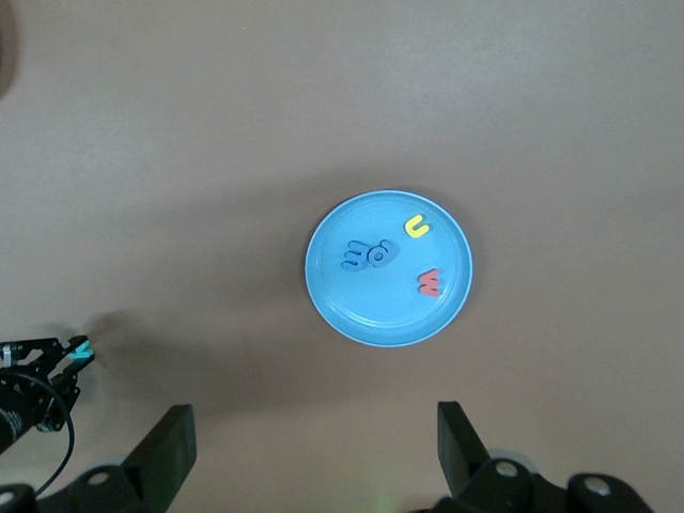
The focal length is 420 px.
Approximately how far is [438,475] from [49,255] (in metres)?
0.64

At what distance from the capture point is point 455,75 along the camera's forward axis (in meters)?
0.44

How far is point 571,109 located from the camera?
0.44 metres

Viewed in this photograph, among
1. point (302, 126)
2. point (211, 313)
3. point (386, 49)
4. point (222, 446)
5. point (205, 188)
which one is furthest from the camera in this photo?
point (222, 446)

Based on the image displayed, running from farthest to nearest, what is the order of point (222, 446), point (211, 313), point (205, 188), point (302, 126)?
point (222, 446)
point (211, 313)
point (205, 188)
point (302, 126)

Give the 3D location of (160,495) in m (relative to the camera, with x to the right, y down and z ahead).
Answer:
(-0.054, 0.070, 0.121)

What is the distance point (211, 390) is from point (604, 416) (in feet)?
1.80

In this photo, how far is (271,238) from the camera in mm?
520

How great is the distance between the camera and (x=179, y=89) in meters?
0.47

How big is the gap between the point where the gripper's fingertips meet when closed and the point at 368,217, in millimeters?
351

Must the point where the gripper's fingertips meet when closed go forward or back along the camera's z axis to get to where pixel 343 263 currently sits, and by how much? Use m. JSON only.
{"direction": "forward", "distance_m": 0.348}

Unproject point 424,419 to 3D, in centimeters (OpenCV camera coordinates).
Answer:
(11.4, 22.9, 58.4)

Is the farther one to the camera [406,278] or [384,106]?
[406,278]

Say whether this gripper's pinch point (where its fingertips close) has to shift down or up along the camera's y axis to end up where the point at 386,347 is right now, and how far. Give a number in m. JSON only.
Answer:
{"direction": "down", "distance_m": 0.060}

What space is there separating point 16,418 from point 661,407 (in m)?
0.79

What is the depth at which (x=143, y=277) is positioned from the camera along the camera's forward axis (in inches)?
21.81

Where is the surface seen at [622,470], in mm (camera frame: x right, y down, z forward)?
(393, 300, 579)

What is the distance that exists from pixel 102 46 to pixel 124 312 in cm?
33.7

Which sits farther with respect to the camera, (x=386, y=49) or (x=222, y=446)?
(x=222, y=446)

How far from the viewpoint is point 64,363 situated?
2.002ft

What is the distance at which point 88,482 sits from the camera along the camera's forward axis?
3.96 inches

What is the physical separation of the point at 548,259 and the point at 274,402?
0.42m

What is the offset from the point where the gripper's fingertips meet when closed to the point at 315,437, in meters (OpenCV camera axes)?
(-0.032, 0.207, 0.449)

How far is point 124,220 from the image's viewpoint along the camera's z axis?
531 mm

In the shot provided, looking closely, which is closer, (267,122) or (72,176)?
(267,122)

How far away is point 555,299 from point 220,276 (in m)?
0.43

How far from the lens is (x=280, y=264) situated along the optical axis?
53.0cm
